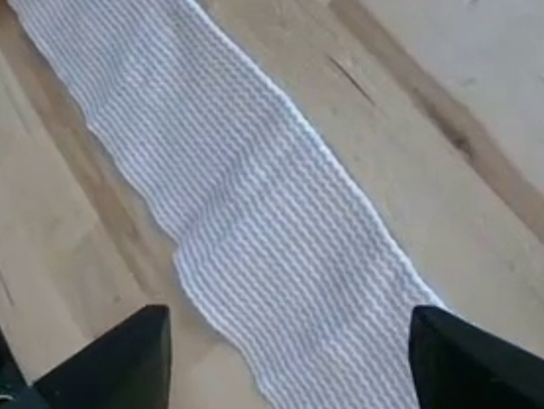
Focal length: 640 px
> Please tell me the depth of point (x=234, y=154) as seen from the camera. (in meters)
0.242 m.
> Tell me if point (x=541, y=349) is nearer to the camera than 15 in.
Yes.
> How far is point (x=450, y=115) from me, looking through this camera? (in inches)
7.8 in.
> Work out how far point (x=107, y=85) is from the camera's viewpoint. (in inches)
11.1 in.
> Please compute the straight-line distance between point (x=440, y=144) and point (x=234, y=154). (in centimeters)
7.8 cm.
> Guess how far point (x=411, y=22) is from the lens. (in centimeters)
20.5 cm.
